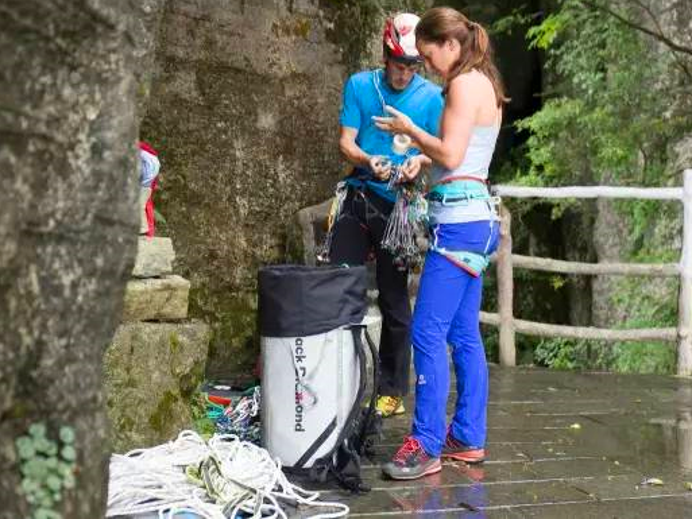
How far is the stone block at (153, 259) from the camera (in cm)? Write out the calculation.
Edge pixels: (135, 256), (175, 256)
True size ≈ 16.0 cm
Size in the image = 175 - 135 = 40 px
Focal length ≈ 1000 px
Distance from the camera = focal length * true size / size in the image = 1000 * 16.0 / 40 = 400.0 cm
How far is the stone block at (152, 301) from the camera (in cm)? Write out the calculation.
Edge pixels: (124, 298), (189, 298)
True size ≈ 25.4 cm
Size in the image = 189 - 124 = 65 px
Distance from the camera = focal length * true size / size in the image = 1000 * 25.4 / 65 = 390.8 cm
